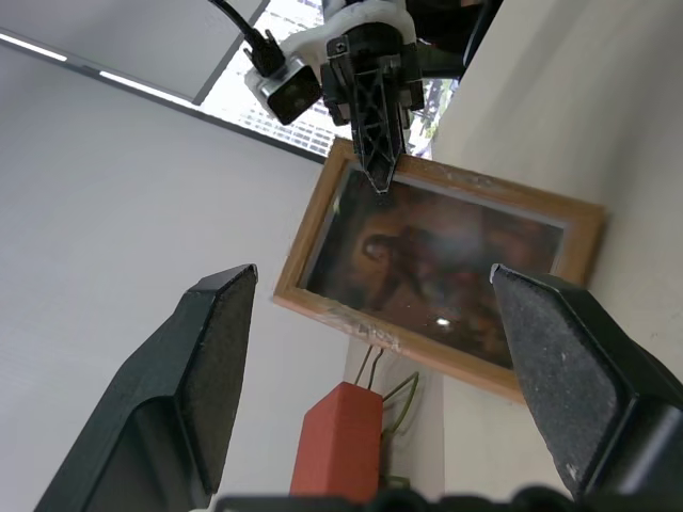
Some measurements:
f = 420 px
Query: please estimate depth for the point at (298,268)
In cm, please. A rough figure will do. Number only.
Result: 26
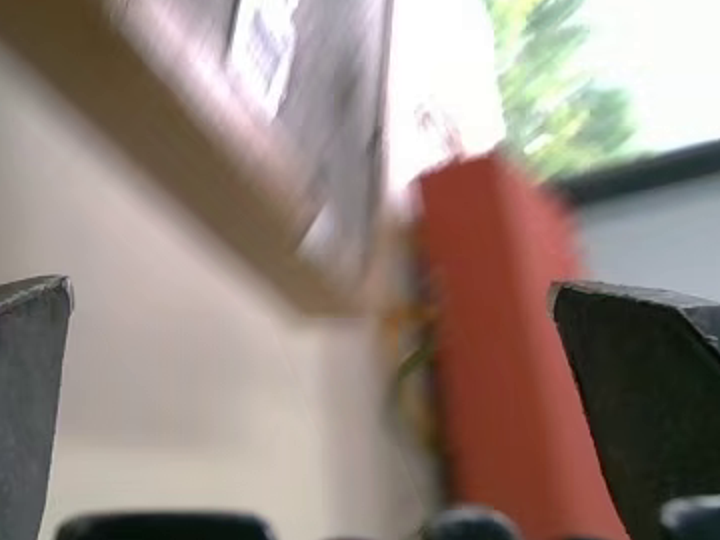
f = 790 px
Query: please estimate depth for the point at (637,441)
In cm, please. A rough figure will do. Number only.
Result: 9
